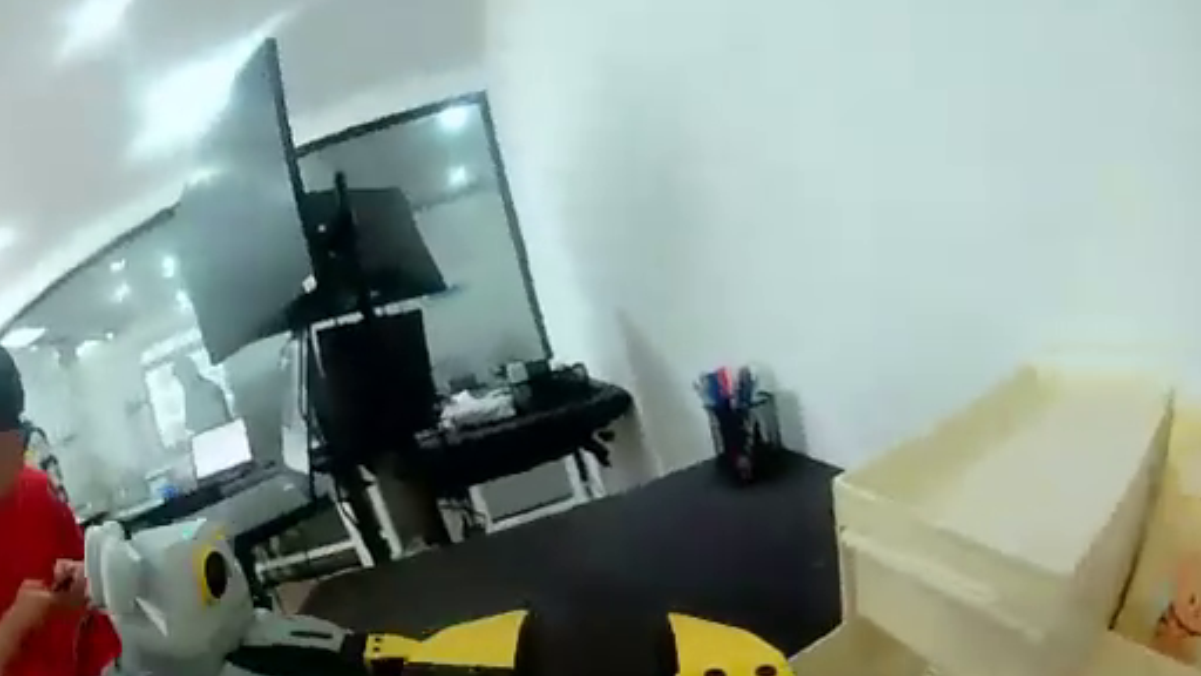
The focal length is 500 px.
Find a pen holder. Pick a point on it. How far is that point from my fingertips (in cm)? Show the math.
Where the fingertips would meet: at (644, 591), depth ≈ 12.8 cm
Pen holder: at (747, 437), depth ≈ 59.8 cm
Forward = object depth − fingertip depth = 59.8 − 12.8 = 47.0 cm
Right of the fingertips ≈ 16.7 cm
Down from the fingertips ≈ 0.6 cm
Total distance = √(forward² + right² + down²) = √(47.0² + 16.7² + 0.6²) = 49.9 cm
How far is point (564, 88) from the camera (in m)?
1.09
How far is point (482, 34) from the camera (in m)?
1.84
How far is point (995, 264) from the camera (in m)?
0.27
